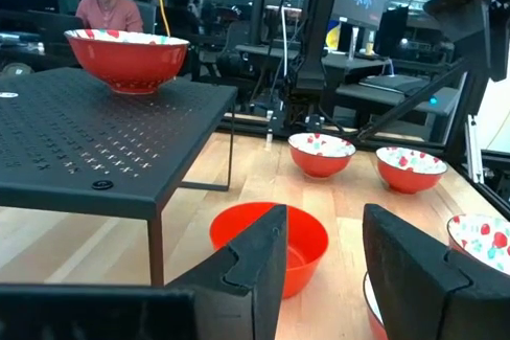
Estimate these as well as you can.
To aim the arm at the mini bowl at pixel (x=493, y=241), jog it 211 mm to the right and 151 mm down.
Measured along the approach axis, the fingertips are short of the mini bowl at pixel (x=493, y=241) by 217 mm.
